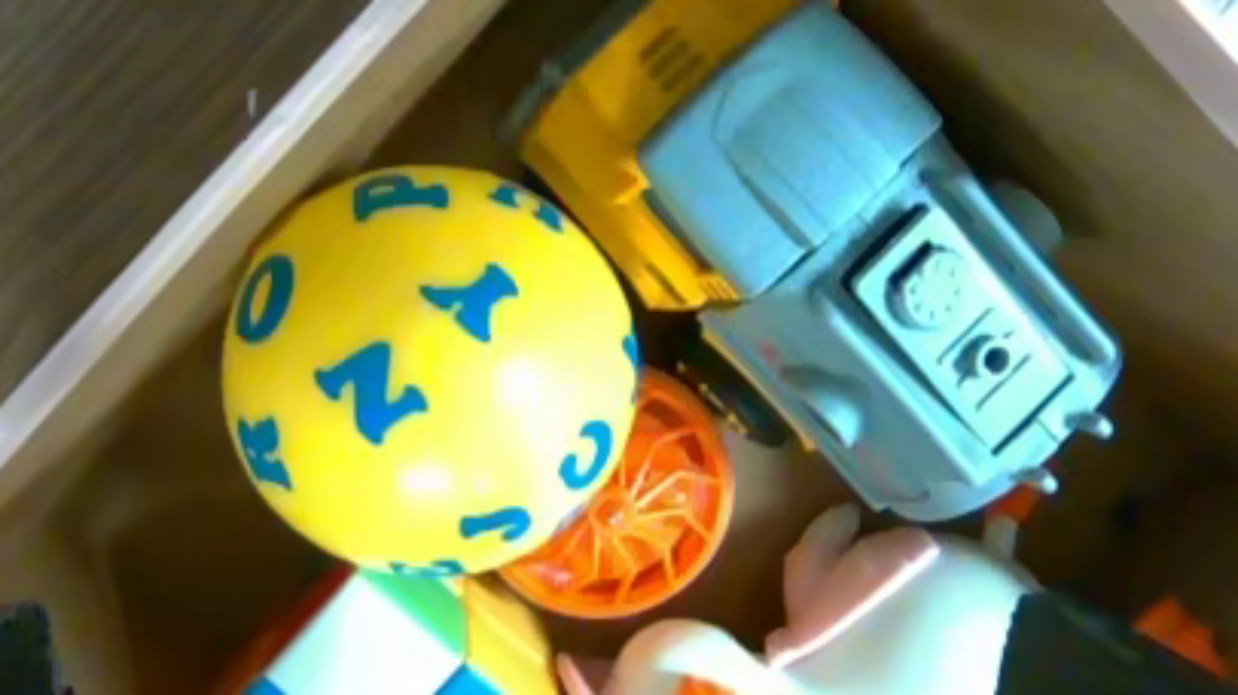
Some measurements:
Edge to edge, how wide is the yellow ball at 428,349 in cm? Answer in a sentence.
The breadth of the yellow ball at 428,349 is about 6.0 cm.

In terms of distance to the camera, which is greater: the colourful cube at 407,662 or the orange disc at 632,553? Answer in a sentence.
Comparing the colourful cube at 407,662 with the orange disc at 632,553, the object at greater depth is the orange disc.

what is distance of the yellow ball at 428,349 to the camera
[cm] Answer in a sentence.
Relative to the camera, the yellow ball at 428,349 sits at a depth of 13.1 cm.

